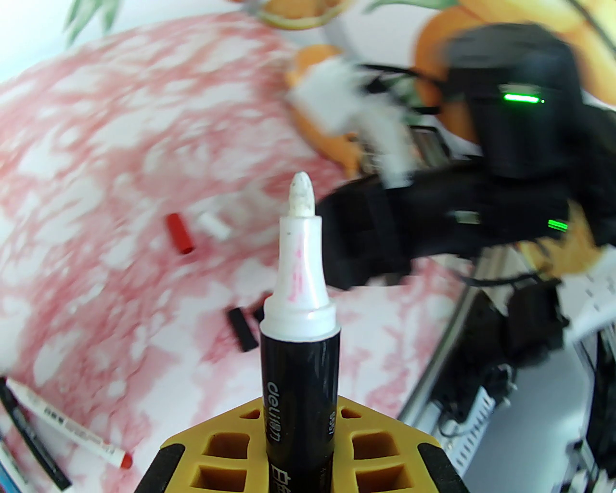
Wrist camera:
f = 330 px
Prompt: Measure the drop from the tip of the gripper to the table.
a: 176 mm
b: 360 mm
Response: a

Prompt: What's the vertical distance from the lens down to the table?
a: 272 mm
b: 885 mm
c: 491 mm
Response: a

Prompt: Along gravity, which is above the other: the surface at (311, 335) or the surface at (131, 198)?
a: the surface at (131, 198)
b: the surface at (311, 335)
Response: b

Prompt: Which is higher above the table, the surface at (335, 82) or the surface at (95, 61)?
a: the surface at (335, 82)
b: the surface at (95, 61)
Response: a

